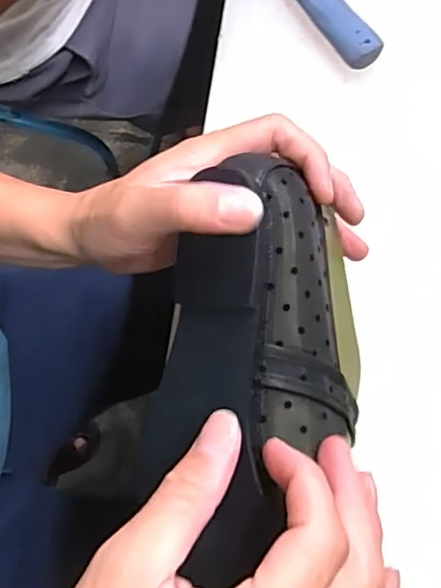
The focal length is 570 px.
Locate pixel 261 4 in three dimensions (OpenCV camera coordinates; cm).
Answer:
(3.6, -25.0, 47.5)

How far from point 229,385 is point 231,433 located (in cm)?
4.0

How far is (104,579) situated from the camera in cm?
21.8

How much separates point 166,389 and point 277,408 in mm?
60

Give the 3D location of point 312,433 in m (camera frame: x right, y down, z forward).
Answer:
(0.044, 0.066, 0.286)

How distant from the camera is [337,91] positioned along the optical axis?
1.517 feet

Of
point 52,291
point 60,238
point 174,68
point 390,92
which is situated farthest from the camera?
point 174,68

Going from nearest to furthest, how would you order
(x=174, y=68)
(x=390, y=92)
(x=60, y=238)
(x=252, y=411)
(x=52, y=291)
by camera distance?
(x=252, y=411) < (x=60, y=238) < (x=390, y=92) < (x=52, y=291) < (x=174, y=68)

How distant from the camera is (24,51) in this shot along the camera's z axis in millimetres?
587

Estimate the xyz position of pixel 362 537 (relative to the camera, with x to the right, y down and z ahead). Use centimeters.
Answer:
(5.5, 9.5, 24.0)

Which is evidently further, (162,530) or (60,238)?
(60,238)

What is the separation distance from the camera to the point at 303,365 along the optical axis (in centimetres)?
28.7

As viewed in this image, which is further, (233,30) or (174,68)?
(174,68)

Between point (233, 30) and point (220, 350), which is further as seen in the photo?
point (233, 30)

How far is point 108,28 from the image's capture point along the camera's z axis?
23.45 inches

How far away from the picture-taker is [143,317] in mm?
561

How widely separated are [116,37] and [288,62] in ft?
0.760

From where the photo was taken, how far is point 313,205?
0.304 metres

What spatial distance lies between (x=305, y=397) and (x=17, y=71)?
51.2 cm

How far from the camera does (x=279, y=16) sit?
471 millimetres

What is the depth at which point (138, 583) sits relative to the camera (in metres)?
0.216

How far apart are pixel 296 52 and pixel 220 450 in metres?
0.356

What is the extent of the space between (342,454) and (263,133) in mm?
169
